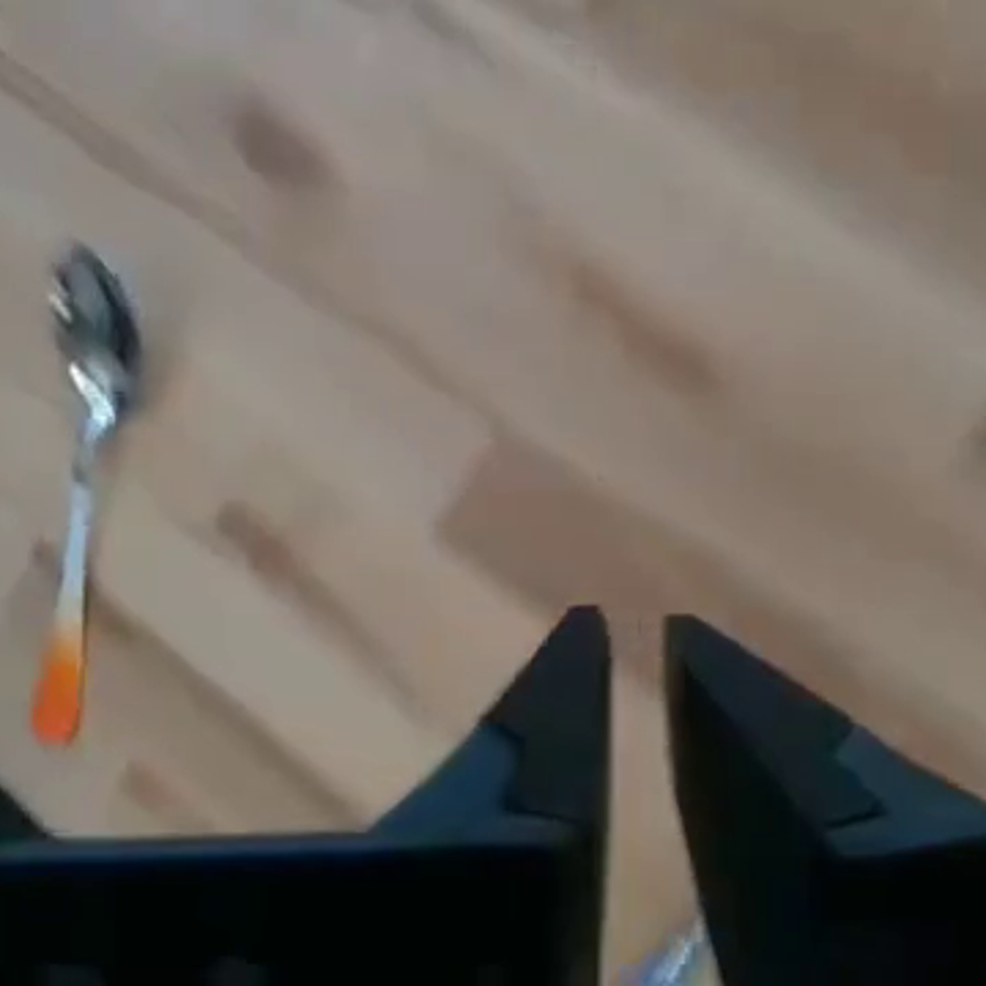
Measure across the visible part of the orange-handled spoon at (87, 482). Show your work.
Real size ~ 16.4 cm
Edges: (78, 728), (97, 257)
Size in pixels = sqrt((97 - 78)**2 + (728 - 257)**2) = 471 px
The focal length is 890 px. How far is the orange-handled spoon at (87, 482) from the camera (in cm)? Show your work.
Depth = focal length * real size / size in pixels = 890 * 16.4 / 471 = 31.0 cm
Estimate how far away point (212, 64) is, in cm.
26.8
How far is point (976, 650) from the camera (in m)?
0.220
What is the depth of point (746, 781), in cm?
7.0
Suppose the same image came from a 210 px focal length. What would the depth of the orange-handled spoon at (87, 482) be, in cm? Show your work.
Depth = focal length * real size / size in pixels = 210 * 16.4 / 471 = 7.3 cm
